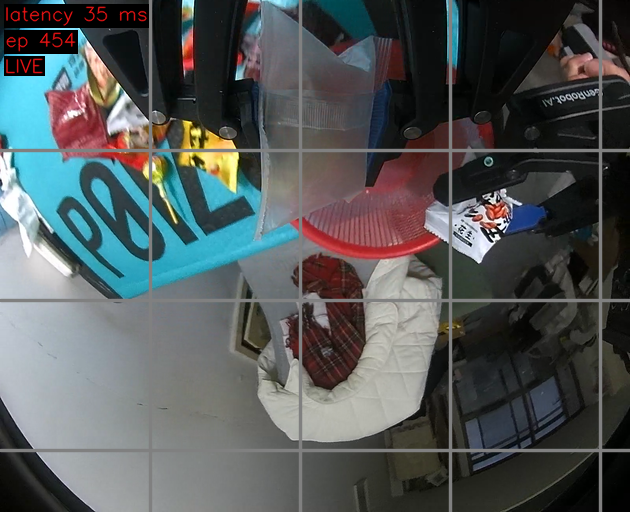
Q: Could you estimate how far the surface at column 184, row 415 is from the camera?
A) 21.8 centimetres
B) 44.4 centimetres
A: B
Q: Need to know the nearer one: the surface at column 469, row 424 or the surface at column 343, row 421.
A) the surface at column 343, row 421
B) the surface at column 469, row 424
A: A
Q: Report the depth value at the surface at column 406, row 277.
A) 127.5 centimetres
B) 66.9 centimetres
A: B
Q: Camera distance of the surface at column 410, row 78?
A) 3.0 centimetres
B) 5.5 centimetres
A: B
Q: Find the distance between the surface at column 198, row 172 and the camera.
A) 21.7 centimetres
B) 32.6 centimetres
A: A
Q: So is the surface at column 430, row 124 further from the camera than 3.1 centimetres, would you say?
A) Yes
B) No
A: A
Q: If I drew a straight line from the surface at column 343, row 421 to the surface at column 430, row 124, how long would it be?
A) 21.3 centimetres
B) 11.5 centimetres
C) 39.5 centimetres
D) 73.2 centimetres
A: D
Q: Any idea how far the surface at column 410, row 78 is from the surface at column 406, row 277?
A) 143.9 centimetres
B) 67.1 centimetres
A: B
